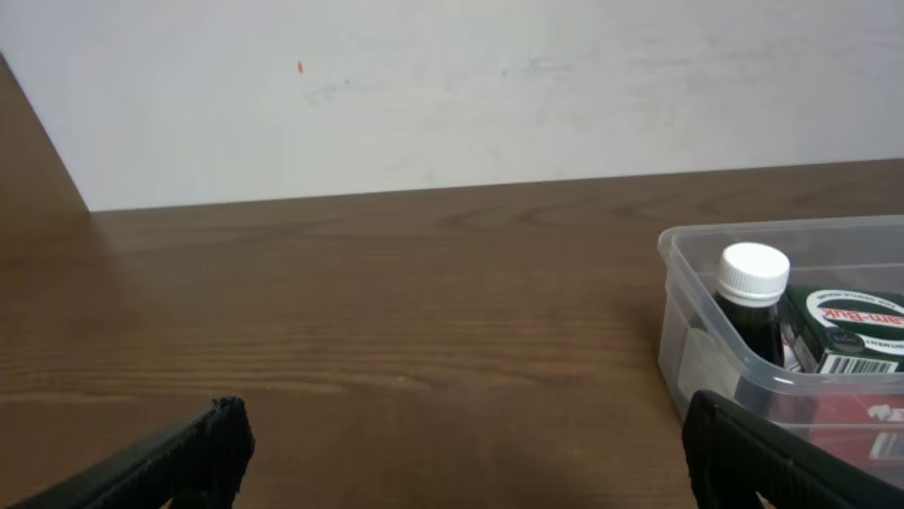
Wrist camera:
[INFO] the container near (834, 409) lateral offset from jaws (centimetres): 16 to the right
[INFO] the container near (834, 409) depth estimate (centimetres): 20
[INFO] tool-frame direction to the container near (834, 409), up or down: down
